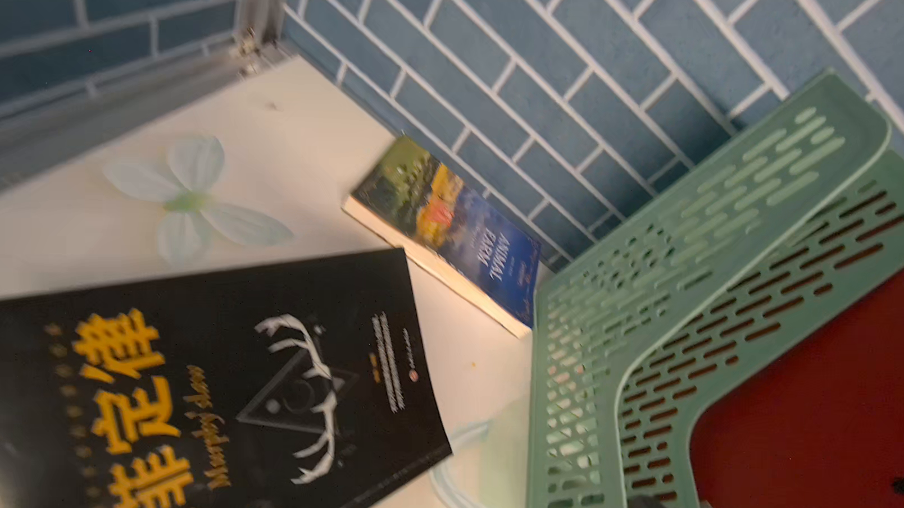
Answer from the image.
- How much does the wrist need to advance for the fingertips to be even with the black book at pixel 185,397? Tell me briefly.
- Looks like 8 cm.
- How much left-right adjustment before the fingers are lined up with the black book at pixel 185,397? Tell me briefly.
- Roughly 13 cm left for the black book at pixel 185,397.
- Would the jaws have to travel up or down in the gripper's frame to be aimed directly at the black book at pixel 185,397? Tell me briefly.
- You'd move down.
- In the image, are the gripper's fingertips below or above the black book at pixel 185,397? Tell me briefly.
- In the image, the gripper's fingertips are below the black book at pixel 185,397.
